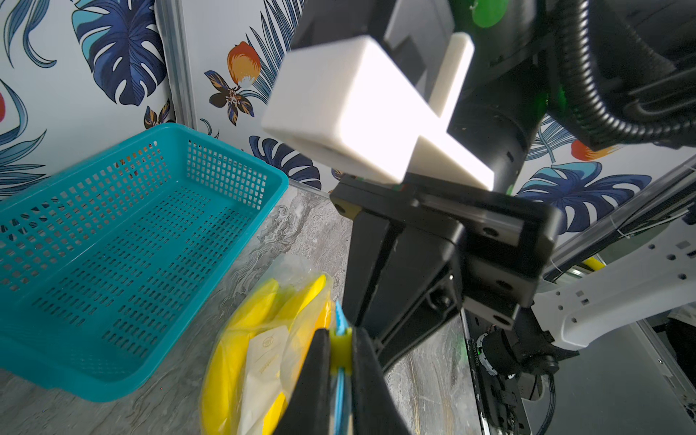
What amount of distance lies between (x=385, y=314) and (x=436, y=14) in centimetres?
10.0

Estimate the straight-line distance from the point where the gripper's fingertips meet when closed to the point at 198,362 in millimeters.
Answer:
334

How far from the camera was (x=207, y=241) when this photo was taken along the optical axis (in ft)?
1.446

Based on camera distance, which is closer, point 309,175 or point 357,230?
point 357,230

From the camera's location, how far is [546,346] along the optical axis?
0.343m

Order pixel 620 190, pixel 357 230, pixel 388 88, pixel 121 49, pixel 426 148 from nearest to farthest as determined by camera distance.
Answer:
1. pixel 388 88
2. pixel 426 148
3. pixel 357 230
4. pixel 121 49
5. pixel 620 190

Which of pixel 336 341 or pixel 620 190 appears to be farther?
pixel 620 190

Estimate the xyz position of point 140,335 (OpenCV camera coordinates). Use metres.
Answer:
(-0.270, 0.163, 0.324)

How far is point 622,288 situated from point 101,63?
80.7 cm

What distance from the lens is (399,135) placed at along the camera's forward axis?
62 mm

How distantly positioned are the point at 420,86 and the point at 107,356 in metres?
0.438

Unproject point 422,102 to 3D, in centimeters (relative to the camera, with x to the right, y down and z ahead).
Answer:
(2.1, -2.6, 6.5)

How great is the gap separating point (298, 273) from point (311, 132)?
42.8 cm

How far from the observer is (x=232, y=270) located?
41.9cm

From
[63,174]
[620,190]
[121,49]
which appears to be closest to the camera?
[63,174]

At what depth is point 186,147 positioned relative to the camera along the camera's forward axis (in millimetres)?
476

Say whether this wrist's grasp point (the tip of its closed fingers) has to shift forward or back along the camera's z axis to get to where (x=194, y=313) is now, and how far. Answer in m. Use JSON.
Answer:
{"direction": "forward", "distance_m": 0.173}

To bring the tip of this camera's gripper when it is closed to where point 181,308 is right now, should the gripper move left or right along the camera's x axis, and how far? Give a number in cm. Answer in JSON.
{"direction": "left", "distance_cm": 23.7}

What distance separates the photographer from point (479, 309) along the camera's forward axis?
12.9 centimetres

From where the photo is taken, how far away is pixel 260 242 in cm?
47.2

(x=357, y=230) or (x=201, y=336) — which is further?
(x=201, y=336)

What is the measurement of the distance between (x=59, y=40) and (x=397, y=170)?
1.778 ft

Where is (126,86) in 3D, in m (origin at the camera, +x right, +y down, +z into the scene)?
(-0.417, -0.213, 0.467)

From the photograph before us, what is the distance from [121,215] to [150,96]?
27.1 centimetres

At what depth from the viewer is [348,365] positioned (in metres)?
0.090

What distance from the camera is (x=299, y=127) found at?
57mm

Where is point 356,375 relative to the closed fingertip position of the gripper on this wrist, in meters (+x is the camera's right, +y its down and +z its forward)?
(0.004, -0.004, -0.024)
